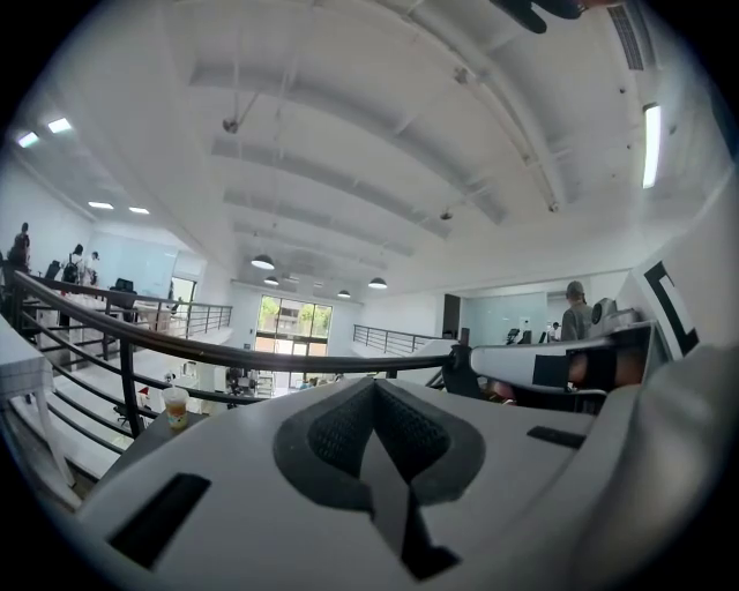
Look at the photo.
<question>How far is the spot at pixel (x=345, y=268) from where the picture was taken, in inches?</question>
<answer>about 268.9in</answer>
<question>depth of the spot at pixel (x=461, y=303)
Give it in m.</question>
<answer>about 5.565m</answer>
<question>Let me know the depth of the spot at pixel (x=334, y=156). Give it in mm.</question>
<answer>about 2538mm</answer>
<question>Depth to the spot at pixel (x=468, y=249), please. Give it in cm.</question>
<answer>about 406.9cm</answer>
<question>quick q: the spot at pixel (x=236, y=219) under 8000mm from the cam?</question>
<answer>yes</answer>
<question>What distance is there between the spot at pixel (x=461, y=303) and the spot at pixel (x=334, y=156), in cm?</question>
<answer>about 546.1cm</answer>
